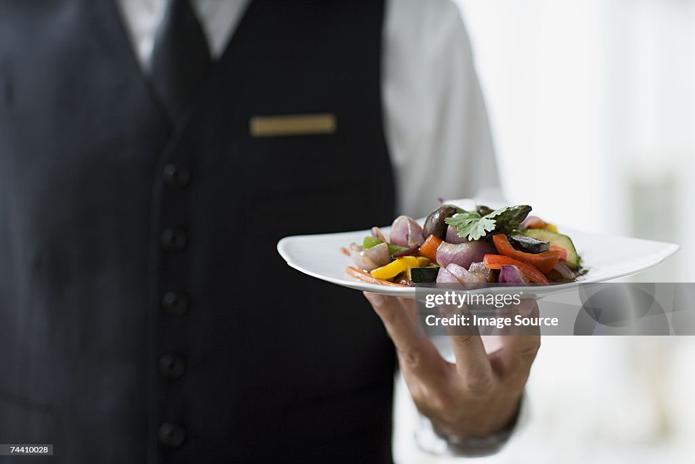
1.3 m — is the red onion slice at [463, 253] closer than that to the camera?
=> yes
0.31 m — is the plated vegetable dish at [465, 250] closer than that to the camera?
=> no
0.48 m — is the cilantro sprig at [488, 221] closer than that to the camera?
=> no
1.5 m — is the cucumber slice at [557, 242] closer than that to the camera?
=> yes
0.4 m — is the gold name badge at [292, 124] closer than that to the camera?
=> no
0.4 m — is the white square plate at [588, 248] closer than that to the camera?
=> no
